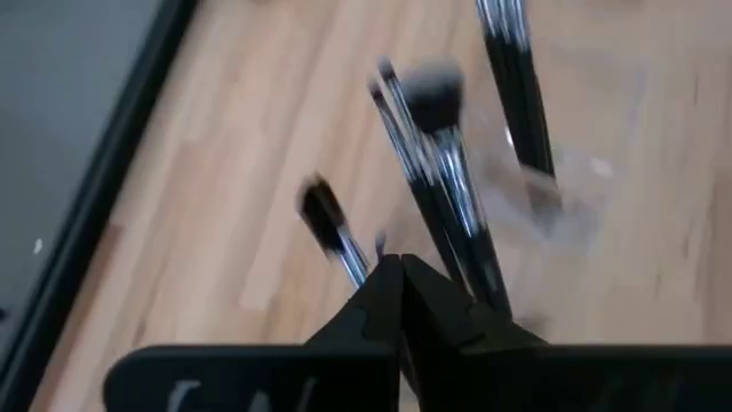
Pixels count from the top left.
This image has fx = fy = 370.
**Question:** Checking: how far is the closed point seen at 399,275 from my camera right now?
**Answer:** 3.5in.

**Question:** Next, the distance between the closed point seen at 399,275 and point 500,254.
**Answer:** About 5.5in, straight-line.

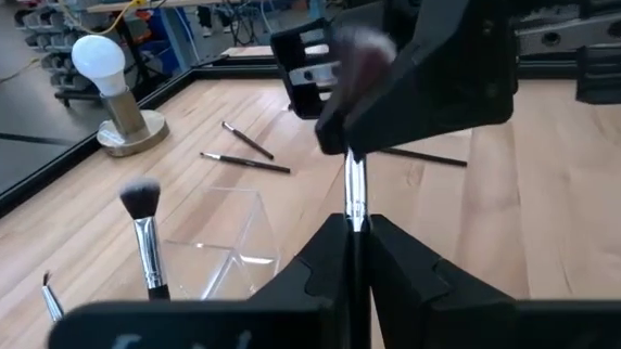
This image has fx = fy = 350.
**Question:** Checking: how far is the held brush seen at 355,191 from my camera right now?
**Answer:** 4.3in.

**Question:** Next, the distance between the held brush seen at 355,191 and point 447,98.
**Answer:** About 2.2in, straight-line.

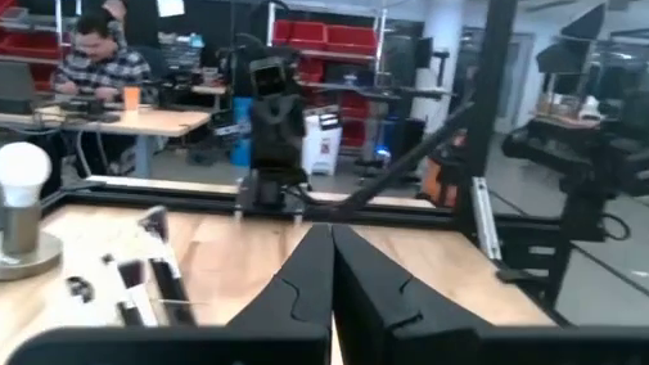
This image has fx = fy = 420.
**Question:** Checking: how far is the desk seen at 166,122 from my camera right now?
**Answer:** 78.4in.

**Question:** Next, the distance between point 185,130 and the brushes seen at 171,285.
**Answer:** About 65.9in, straight-line.

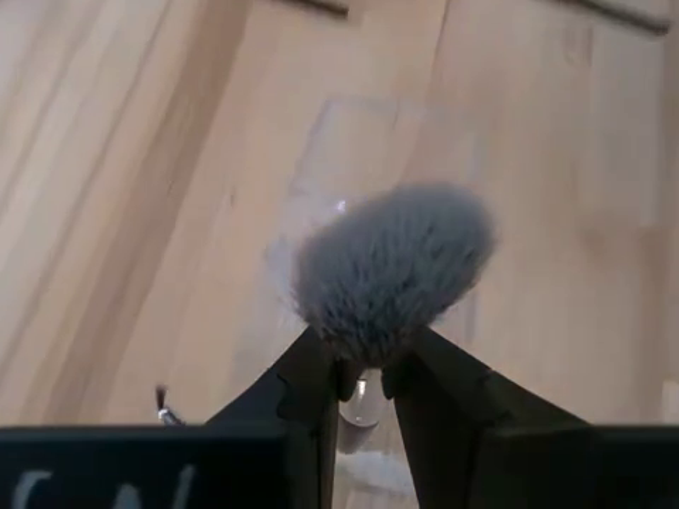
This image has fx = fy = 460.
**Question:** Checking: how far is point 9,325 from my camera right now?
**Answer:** 8.1in.

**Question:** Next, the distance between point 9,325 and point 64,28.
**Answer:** About 6.6in, straight-line.

